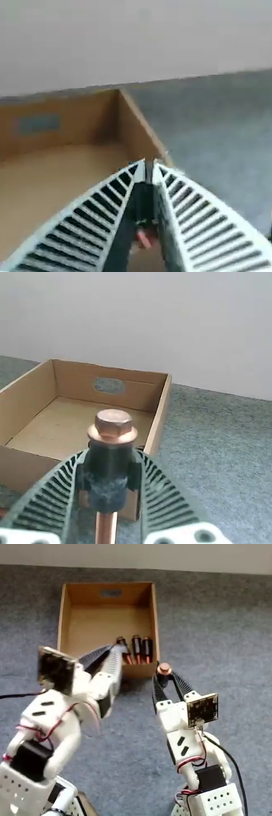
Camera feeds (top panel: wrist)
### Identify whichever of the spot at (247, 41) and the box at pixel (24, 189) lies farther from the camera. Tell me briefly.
The farther one is the spot at (247, 41).

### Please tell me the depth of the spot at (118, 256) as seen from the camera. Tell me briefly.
Its depth is about 10.0 centimetres.

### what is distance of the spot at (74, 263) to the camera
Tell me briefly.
The camera is 8.7 centimetres from the spot at (74, 263).

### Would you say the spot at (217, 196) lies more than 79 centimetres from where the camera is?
no

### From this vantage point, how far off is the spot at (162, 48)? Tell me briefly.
49.9 centimetres from the camera.

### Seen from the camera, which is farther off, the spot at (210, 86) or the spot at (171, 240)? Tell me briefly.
I'd go with the spot at (210, 86).

